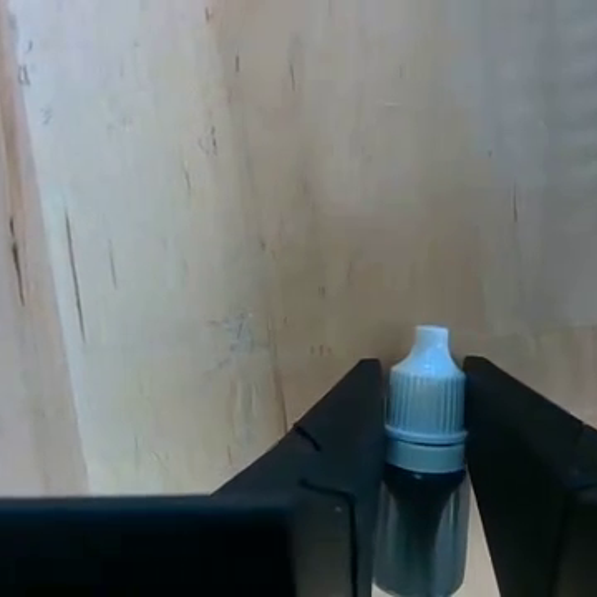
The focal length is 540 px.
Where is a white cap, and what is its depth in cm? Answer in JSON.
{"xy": [427, 380], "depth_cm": 9.3}
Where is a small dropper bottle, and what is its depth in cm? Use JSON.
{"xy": [423, 523], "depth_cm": 9.2}
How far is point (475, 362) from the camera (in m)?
0.103
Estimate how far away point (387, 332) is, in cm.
10.9
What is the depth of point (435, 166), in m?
0.106
